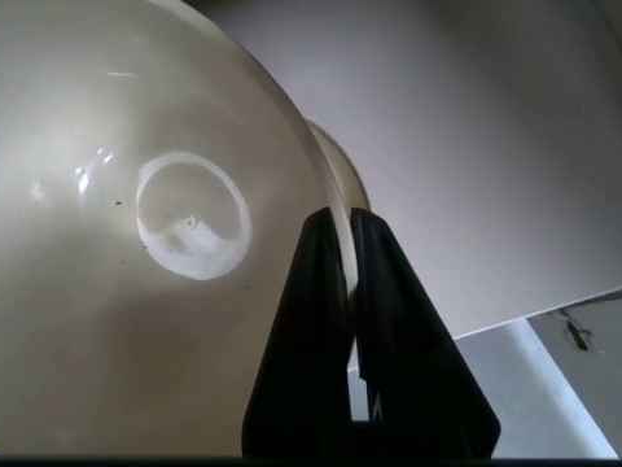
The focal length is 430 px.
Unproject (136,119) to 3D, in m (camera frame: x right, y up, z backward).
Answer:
(-0.067, 0.043, -0.163)

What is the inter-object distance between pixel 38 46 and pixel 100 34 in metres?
0.021

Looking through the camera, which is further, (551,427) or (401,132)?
(551,427)

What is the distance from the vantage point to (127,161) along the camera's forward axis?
174 millimetres

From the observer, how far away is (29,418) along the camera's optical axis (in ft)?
0.517

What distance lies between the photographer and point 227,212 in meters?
0.174

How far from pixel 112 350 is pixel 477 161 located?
0.179m

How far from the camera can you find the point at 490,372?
0.559 meters

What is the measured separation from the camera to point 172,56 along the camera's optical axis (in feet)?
0.449

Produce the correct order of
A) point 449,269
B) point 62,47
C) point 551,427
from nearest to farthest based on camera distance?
point 62,47
point 449,269
point 551,427

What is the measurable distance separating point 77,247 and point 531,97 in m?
0.210

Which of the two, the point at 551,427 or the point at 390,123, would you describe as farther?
the point at 551,427

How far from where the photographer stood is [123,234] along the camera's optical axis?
0.183m

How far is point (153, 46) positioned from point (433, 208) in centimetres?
13.2

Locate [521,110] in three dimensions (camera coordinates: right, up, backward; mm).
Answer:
(97, 56, -195)

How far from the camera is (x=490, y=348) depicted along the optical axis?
566 millimetres

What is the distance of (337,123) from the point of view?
221 millimetres

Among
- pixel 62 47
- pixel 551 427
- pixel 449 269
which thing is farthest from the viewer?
pixel 551 427

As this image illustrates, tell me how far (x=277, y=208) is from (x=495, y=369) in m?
0.507

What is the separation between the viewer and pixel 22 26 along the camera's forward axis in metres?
0.130

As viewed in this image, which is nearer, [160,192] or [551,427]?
[160,192]

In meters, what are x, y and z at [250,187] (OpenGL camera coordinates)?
(-0.023, 0.018, -0.167)

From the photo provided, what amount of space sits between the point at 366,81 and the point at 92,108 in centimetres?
13.1
